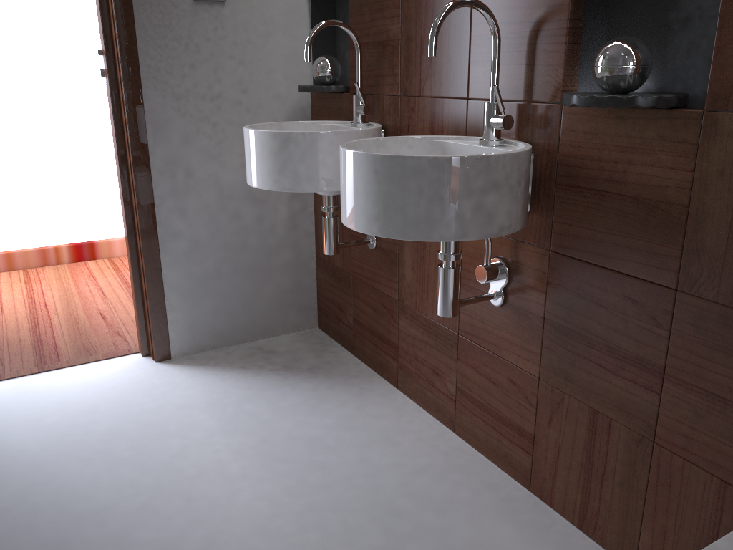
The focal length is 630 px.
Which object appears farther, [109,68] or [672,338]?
[109,68]

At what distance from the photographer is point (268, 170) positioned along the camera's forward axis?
178 cm

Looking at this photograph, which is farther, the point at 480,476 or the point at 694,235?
the point at 480,476

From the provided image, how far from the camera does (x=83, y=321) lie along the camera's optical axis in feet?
8.97

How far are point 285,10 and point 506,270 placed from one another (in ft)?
4.34

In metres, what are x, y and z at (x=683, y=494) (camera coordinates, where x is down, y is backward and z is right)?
(0.42, -1.21, 0.61)

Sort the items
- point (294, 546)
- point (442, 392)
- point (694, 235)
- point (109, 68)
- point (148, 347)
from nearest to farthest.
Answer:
point (694, 235), point (294, 546), point (442, 392), point (109, 68), point (148, 347)

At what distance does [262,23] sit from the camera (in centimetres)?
222

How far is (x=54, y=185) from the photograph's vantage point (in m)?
3.46

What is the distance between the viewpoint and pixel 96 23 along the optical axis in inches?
132

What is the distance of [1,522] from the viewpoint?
152 cm

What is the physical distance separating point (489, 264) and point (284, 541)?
2.64 feet

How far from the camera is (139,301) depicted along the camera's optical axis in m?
2.34

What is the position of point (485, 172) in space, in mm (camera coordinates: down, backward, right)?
(-195, -1216, 228)

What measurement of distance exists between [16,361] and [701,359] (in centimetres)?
227

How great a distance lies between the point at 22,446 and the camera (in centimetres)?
183

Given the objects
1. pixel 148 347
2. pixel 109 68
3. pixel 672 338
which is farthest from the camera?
pixel 148 347

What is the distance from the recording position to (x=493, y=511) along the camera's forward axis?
60.7 inches

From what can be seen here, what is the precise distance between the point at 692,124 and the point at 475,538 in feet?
3.23

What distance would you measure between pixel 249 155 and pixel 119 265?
6.62ft

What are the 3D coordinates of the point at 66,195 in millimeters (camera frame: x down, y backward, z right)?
(-441, -3504, -1654)

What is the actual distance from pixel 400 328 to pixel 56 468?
1069 mm
